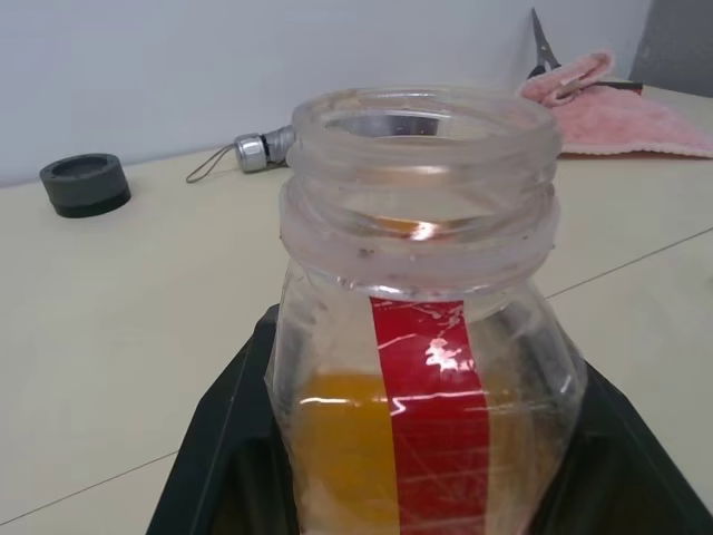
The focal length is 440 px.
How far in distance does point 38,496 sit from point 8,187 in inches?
15.14

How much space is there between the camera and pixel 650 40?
0.74 meters

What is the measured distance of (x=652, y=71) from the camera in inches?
29.79

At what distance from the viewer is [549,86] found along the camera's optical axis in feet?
1.71

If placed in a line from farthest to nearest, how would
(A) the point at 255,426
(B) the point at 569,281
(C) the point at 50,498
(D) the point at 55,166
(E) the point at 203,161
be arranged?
(E) the point at 203,161, (D) the point at 55,166, (B) the point at 569,281, (C) the point at 50,498, (A) the point at 255,426

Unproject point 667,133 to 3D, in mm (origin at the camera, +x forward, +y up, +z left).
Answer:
(463, 147, -331)

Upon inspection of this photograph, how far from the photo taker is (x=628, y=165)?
17.29 inches

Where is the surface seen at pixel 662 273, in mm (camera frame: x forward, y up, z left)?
(286, -2, -200)

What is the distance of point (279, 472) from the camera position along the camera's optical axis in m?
0.06

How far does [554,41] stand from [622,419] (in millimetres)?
755

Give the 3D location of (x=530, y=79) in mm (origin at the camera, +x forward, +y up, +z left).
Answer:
(537, 236, -214)

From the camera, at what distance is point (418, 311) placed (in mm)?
68

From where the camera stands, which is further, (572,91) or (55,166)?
(572,91)

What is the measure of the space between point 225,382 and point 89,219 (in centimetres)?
37.6

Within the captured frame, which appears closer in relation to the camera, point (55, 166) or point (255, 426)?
point (255, 426)

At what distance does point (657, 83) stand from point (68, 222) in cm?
90.8

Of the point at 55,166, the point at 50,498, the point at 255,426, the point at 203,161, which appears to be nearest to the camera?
the point at 255,426

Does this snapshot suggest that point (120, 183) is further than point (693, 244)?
Yes

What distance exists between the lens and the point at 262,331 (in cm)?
7.6

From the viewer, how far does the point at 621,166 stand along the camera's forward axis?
43.7 cm

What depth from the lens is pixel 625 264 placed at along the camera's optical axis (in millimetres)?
295

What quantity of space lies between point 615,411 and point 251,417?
54 mm

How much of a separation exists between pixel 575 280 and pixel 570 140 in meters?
0.25
